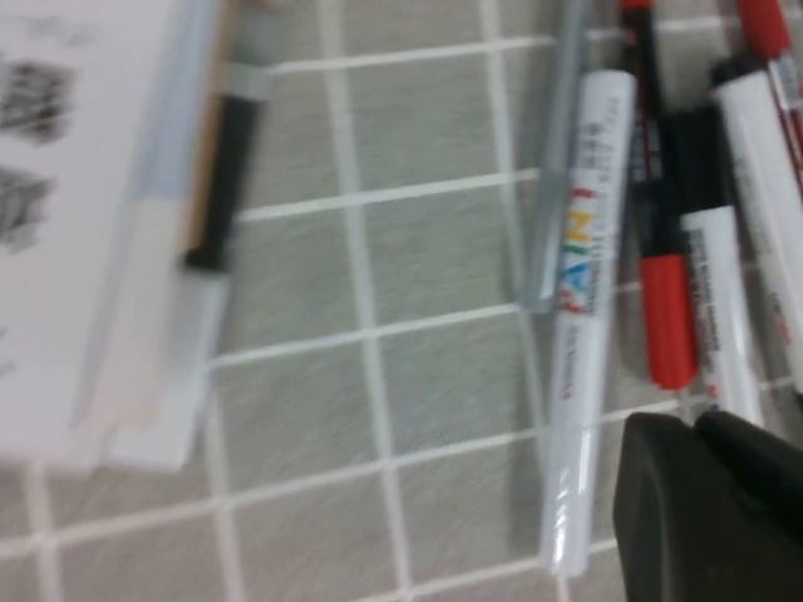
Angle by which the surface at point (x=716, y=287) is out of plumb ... 61°
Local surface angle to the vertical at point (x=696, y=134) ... 83°
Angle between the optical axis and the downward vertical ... 10°
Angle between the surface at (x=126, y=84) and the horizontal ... 3°
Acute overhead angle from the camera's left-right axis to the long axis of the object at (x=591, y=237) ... 84°
